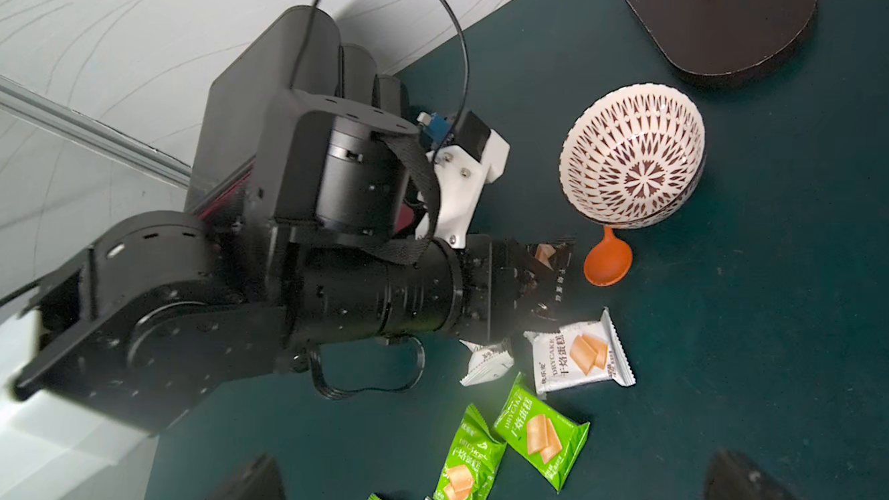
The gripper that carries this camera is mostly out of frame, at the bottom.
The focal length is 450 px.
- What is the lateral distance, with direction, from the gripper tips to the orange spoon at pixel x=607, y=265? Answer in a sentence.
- The lateral shift required before the jaws line up with the orange spoon at pixel x=607, y=265 is 0.104 m to the right.
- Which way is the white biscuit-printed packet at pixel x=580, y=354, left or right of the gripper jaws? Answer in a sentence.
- Relative to the end effector, the white biscuit-printed packet at pixel x=580, y=354 falls on the right.
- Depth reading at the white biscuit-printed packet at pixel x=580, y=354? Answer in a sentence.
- The white biscuit-printed packet at pixel x=580, y=354 is at a depth of 0.361 m.
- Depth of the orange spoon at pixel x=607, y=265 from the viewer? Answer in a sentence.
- From the lens, the orange spoon at pixel x=607, y=265 is about 0.380 m away.
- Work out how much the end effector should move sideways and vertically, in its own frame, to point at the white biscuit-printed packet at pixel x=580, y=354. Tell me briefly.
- You'd move 0.078 m to the right and 0.156 m down.
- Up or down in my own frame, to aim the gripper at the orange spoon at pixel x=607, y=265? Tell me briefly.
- It's down.
